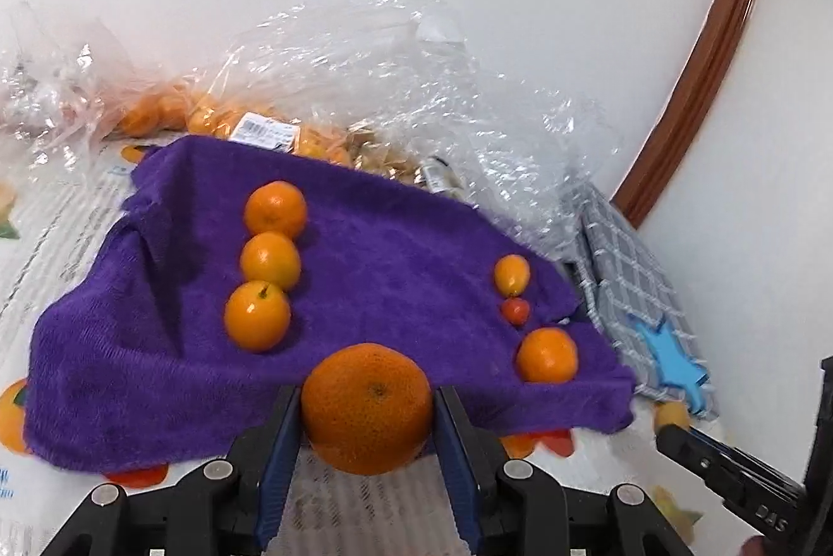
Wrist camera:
Check whether the width of the large orange at column 366, row 406 is under 70mm. Answer yes or no.
yes
If you measured straight from the large orange at column 366, row 406 to the purple towel at column 373, row 268 with a ruler, what would you get?
178mm
Depth of the large orange at column 366, row 406 from the viewer?
104mm
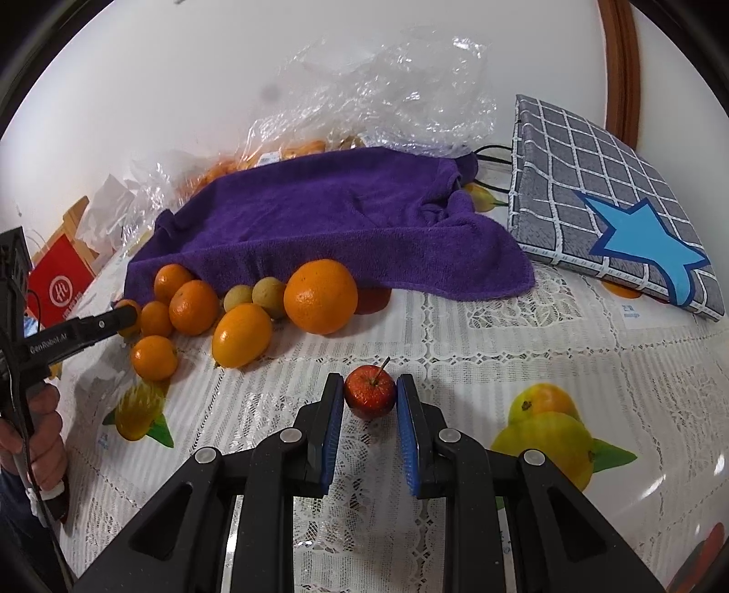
If you measured straight from the large orange at column 320, row 297 to the towel at column 328, row 219 with a ruler, what would you get?
130mm
Depth of the towel at column 328, row 219 from the viewer?
248mm
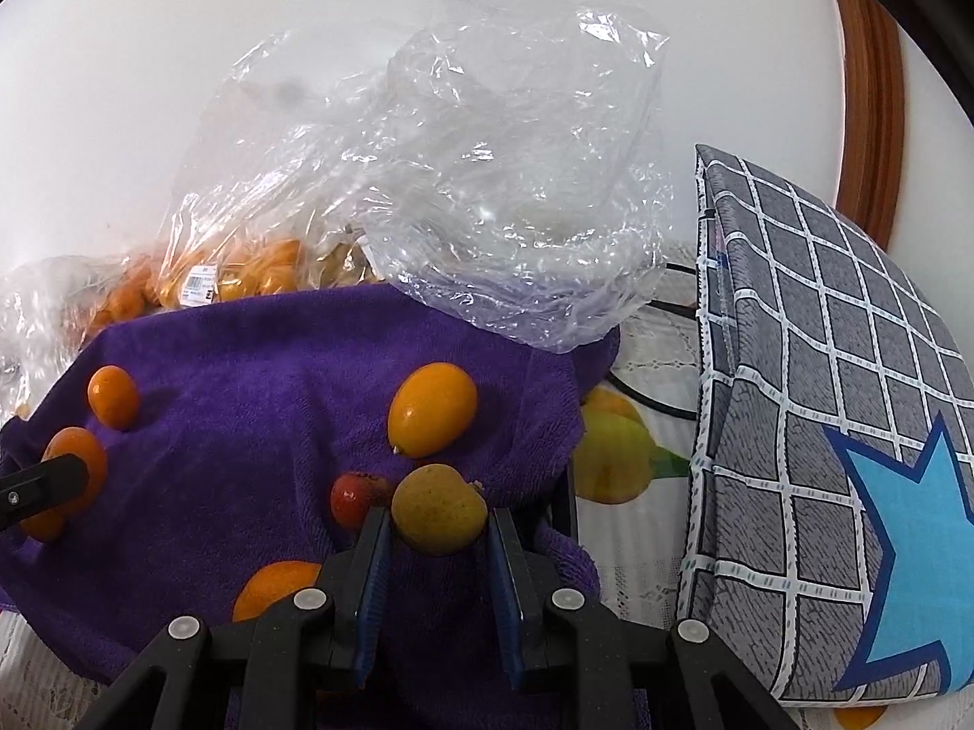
If you measured straight from the small red fruit at column 355, row 498 to the small yellow-green fruit at column 438, row 509 with a ruler, what would you get?
41mm
Depth of the oval kumquat at column 431, row 409 from the viewer?
160mm
